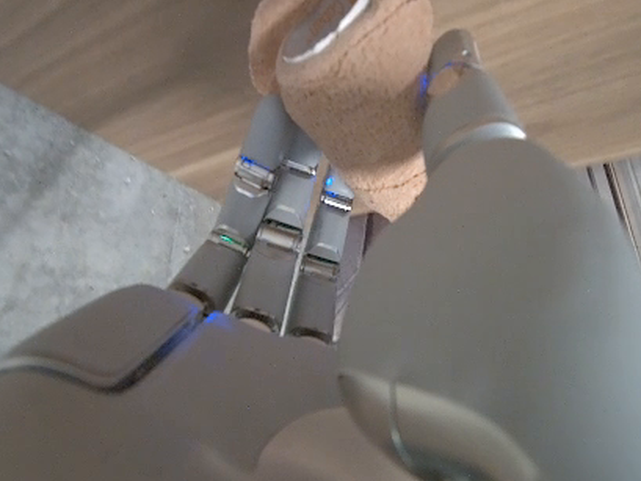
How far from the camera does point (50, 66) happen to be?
0.250m

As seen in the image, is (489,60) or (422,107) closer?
(422,107)

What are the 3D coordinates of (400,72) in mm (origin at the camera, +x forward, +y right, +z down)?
(99, 23, -43)

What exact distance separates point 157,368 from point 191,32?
213mm

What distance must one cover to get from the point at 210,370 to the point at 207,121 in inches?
10.52

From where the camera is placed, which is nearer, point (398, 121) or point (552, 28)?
point (398, 121)

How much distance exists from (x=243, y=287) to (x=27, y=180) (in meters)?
0.262

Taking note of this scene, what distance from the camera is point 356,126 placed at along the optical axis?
10.8 centimetres

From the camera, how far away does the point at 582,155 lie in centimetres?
31.0

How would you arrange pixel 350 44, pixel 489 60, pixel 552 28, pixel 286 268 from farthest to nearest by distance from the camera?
pixel 489 60, pixel 552 28, pixel 286 268, pixel 350 44

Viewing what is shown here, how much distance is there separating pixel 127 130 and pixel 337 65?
279 millimetres

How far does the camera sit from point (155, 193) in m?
0.366

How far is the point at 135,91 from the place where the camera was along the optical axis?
26.7 cm

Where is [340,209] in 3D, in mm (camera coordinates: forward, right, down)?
(145, 9, -12)

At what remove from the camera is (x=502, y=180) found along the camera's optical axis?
0.060 metres

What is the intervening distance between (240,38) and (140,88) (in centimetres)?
9.4

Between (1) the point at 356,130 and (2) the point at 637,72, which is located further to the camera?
(2) the point at 637,72

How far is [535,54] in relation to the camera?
21.8cm

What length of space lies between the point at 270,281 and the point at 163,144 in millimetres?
265

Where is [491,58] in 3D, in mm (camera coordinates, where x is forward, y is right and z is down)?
(223, 109, -106)

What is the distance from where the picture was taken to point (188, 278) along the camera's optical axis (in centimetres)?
10.3

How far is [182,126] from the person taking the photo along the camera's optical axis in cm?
30.2

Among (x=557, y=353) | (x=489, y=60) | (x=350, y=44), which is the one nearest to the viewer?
(x=557, y=353)
